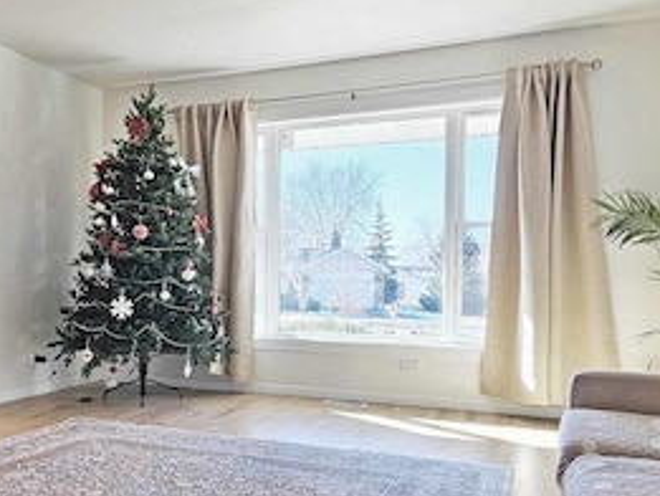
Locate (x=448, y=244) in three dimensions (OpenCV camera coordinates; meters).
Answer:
(0.79, -0.01, 5.12)

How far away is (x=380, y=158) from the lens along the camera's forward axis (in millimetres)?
5345

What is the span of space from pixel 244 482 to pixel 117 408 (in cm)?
196

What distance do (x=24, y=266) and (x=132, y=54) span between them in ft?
5.73

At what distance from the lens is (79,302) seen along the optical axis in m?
4.88

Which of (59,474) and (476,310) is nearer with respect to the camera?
(59,474)

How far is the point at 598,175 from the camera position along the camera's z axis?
4799mm

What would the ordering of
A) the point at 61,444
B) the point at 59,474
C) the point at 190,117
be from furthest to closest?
the point at 190,117 → the point at 61,444 → the point at 59,474

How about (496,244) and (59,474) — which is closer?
(59,474)

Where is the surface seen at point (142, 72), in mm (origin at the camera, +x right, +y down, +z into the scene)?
(-1494, -1378, 5457)

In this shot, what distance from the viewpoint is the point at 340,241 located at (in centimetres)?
541

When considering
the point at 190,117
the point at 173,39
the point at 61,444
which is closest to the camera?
the point at 61,444

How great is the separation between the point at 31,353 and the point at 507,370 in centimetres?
340

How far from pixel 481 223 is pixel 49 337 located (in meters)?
3.34

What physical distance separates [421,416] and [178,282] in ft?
6.24

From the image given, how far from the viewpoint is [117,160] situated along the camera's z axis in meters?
4.91

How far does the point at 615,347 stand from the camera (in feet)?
15.3

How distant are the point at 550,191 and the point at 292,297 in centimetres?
199

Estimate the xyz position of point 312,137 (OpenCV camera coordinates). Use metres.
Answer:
(-0.17, -0.84, 5.53)

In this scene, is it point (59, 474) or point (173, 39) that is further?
point (173, 39)

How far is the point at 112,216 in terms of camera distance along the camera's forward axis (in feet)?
15.8

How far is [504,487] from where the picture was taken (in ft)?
10.3

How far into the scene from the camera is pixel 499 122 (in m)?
5.00
